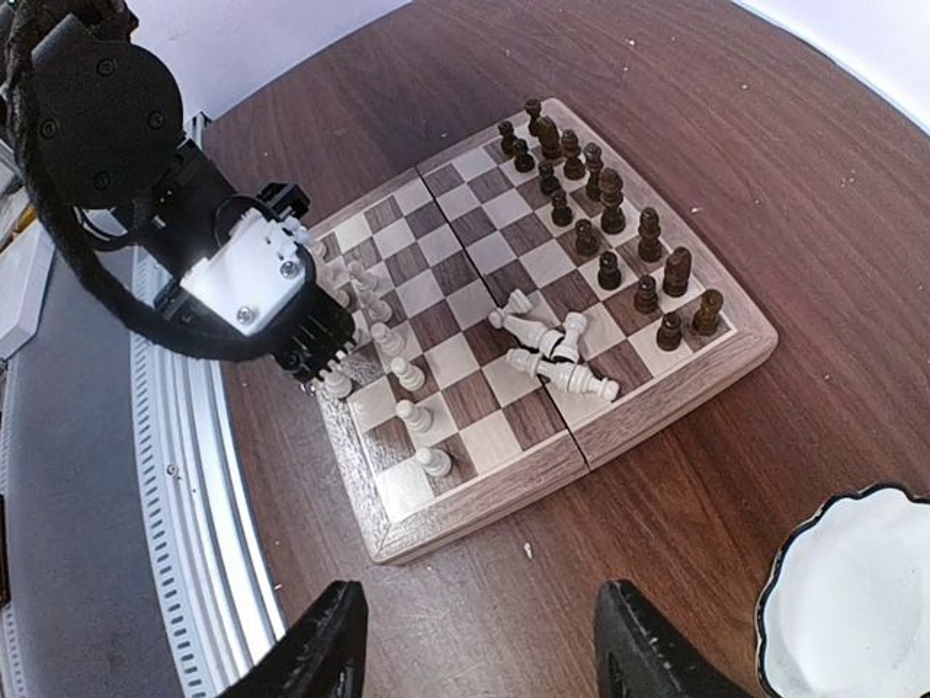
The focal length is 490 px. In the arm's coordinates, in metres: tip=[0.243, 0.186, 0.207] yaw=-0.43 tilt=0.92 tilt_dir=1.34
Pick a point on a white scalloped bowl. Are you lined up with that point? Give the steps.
White scalloped bowl: pixel (844, 604)
Spot straight below the gripper: (566, 590)
Error right in the picture ≈ 0.166 m
Error up in the picture ≈ -0.035 m
Picture right, in the arm's axes = (cos(yaw), sin(yaw)) = (cos(-0.43), sin(-0.43)) = (0.909, -0.417)
Picture up, in the arm's axes = (-sin(yaw), cos(yaw)) = (0.417, 0.909)
Move = error right * picture right + error up * picture up = 0.166 * (0.909, -0.417) + (-0.035) * (0.417, 0.909) = (0.136, -0.101) m
Goal = tip + move = (0.243, 0.186) + (0.136, -0.101) = (0.379, 0.085) m
Distance to move = sqrt(0.136^2 + (-0.101)^2) = 0.169 m
Lined up (within 0.02 m)? 0.169 >= 0.02, so no
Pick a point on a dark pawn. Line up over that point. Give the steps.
Dark pawn: pixel (679, 262)
Spot straight below the gripper: (566, 590)
Error right in the picture ≈ 0.086 m
Error up in the picture ≈ 0.169 m
Picture right, in the arm's axes = (cos(yaw), sin(yaw)) = (cos(-0.43), sin(-0.43)) = (0.909, -0.417)
Picture up, in the arm's axes = (-sin(yaw), cos(yaw)) = (0.417, 0.909)
Move = error right * picture right + error up * picture up = 0.086 * (0.909, -0.417) + 0.169 * (0.417, 0.909) = (0.149, 0.118) m
Goal = tip + move = (0.243, 0.186) + (0.149, 0.118) = (0.392, 0.304) m
Distance to move = sqrt(0.149^2 + 0.118^2) = 0.190 m
Lined up to begin with (within 0.02 m)? 0.190 >= 0.02, so no
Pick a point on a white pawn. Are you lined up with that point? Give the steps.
White pawn: pixel (417, 418)
Spot straight below the gripper: (566, 590)
Error right in the picture ≈ -0.081 m
Error up in the picture ≈ 0.106 m
Picture right, in the arm's axes = (cos(yaw), sin(yaw)) = (cos(-0.43), sin(-0.43)) = (0.909, -0.417)
Picture up, in the arm's axes = (-sin(yaw), cos(yaw)) = (0.417, 0.909)
Move = error right * picture right + error up * picture up = -0.081 * (0.909, -0.417) + 0.106 * (0.417, 0.909) = (-0.029, 0.130) m
Goal = tip + move = (0.243, 0.186) + (-0.029, 0.130) = (0.214, 0.316) m
Distance to move = sqrt((-0.029)^2 + 0.130^2) = 0.133 m
Lined up (within 0.02 m)? 0.133 >= 0.02, so no
